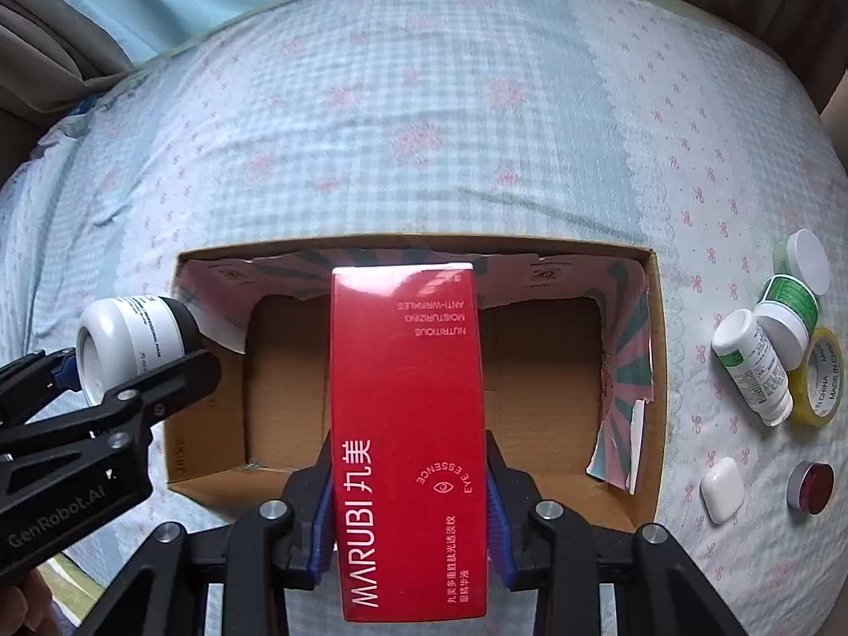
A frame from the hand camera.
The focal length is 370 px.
| camera depth of the red carton | 92 mm |
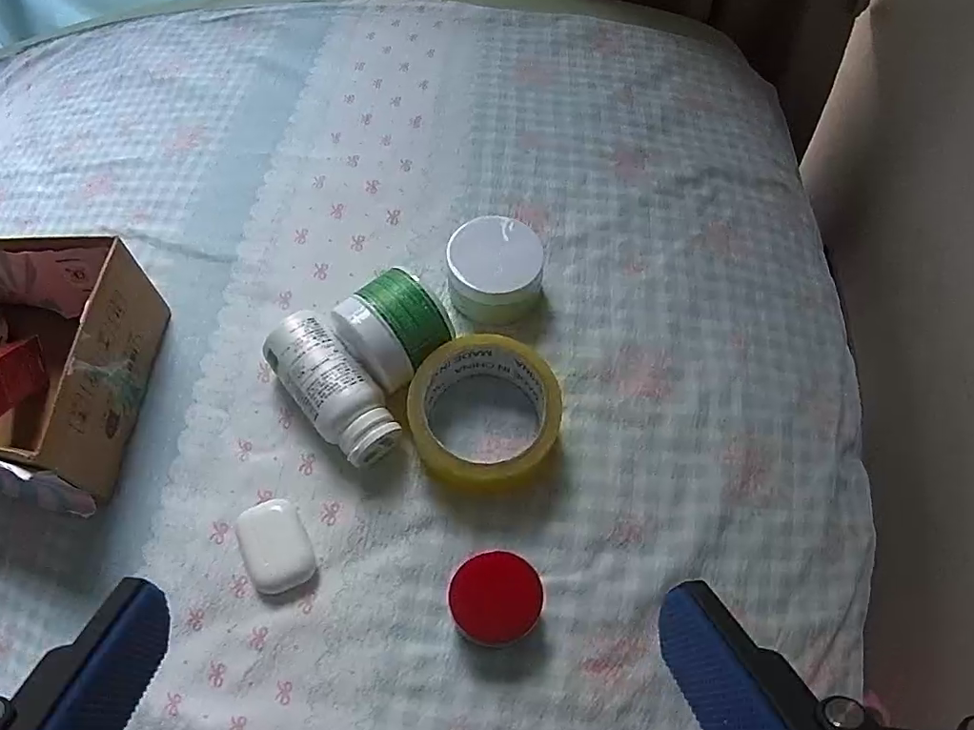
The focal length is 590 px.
| camera depth of the yellow tape roll | 374 mm |
